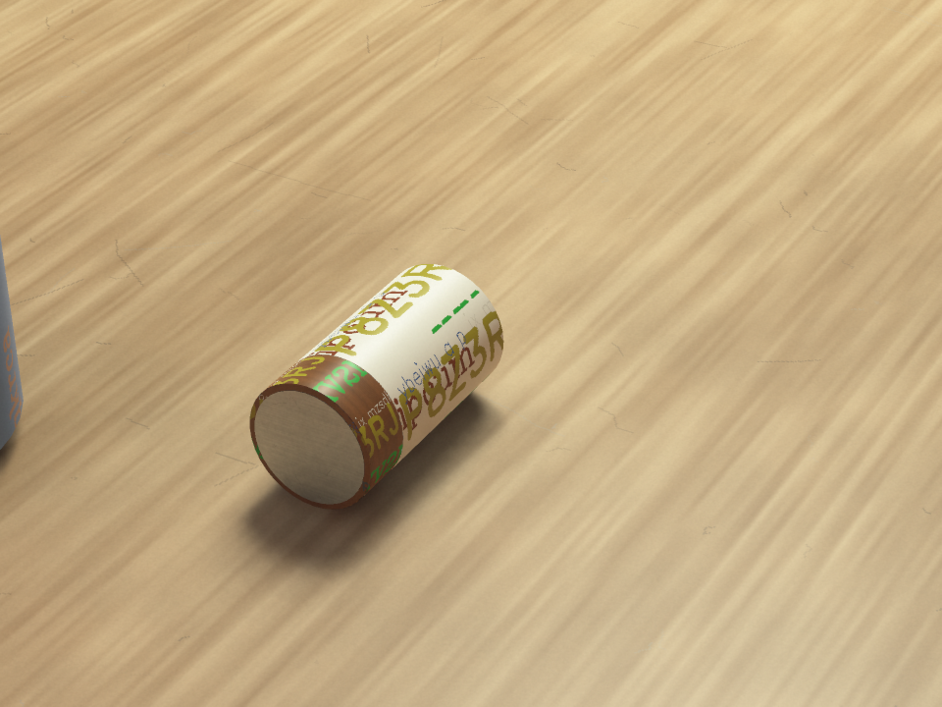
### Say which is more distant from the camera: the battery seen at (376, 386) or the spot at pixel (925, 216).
the spot at pixel (925, 216)

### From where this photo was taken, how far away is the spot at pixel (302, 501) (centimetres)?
55.9 centimetres

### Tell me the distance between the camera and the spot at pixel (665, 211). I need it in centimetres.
67.3 centimetres

